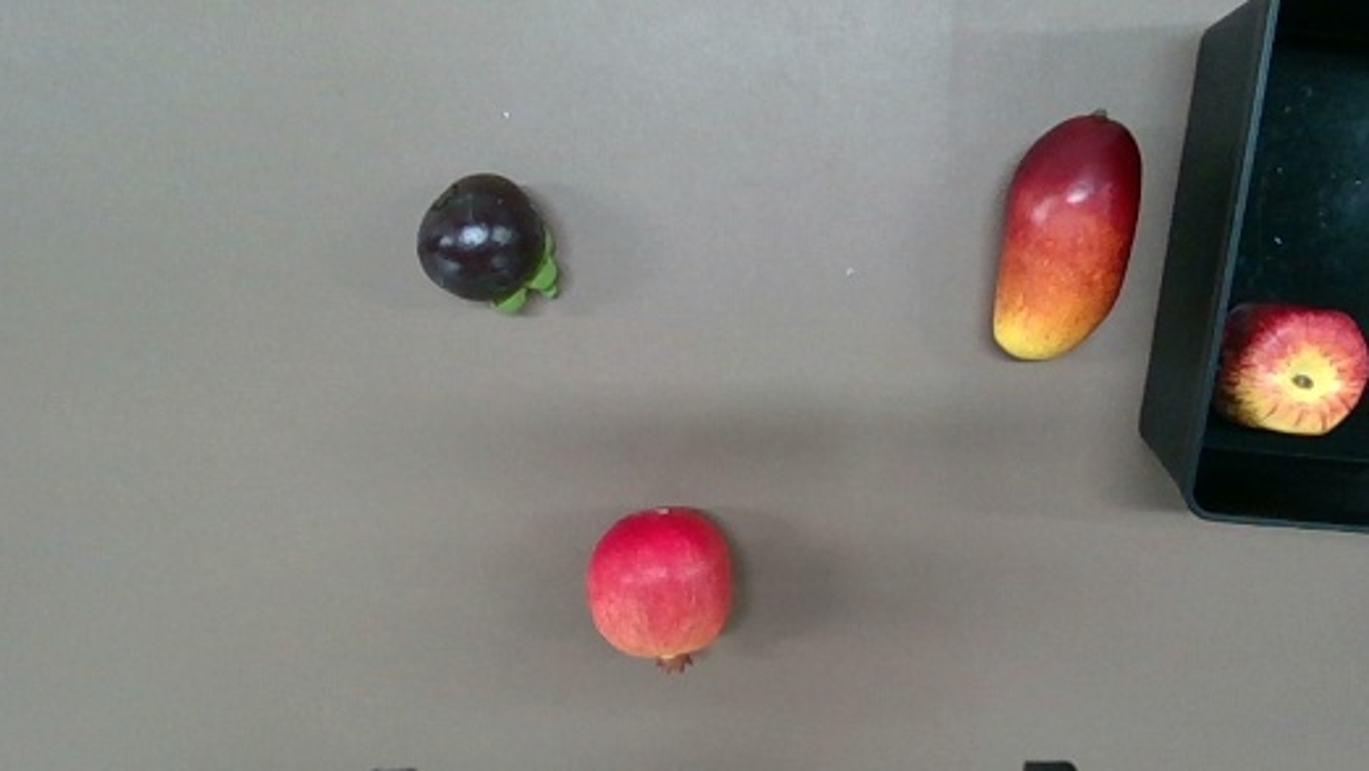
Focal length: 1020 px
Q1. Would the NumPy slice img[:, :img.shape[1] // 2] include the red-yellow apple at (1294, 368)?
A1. no

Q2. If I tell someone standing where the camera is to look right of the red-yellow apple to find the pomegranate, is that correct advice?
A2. no

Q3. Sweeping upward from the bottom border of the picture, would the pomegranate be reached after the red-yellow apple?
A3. no

